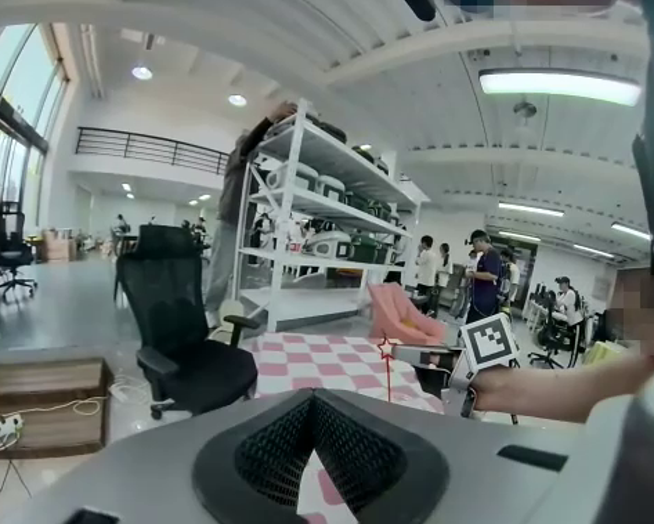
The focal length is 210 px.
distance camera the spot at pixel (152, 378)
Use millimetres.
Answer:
About 678 millimetres.
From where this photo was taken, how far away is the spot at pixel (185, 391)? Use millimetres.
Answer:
About 680 millimetres.
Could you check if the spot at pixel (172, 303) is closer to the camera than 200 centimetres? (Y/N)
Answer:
Y.
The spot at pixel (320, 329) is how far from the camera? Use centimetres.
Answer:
About 246.2 centimetres.
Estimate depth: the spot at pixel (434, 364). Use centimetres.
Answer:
About 28.4 centimetres.
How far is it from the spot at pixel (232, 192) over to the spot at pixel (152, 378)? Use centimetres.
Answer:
About 142.1 centimetres.
